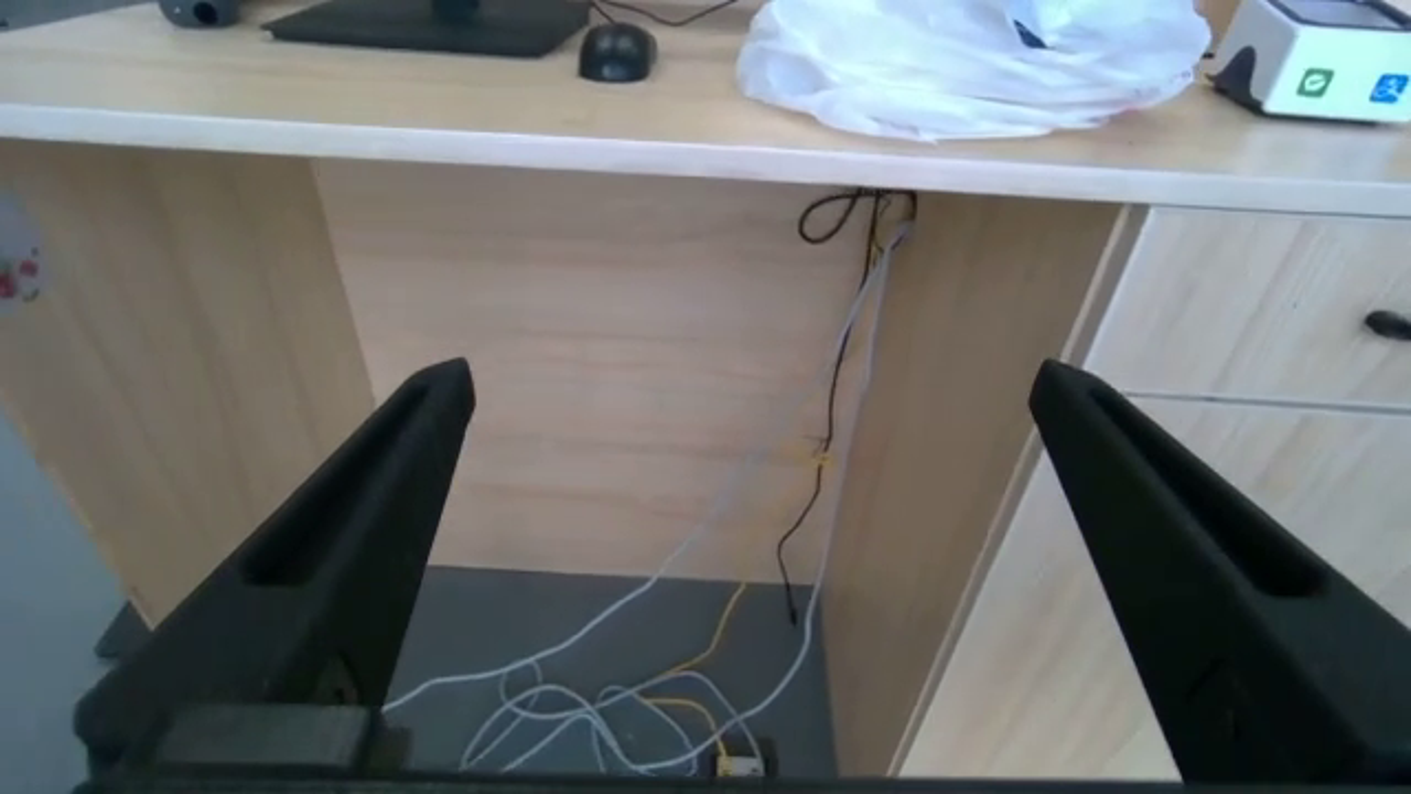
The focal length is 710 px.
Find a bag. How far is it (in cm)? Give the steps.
Pixel: (968, 62)
Edges: (737, 71), (1196, 71)
Size in the image = 1196 − 737 = 459 px
True size ≈ 27.2 cm
Depth = focal length × true size ÷ size in the image = 710 × 27.2 ÷ 459 = 42.1 cm
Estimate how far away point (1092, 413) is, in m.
0.114
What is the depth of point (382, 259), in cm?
95.2
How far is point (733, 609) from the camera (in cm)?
126.0
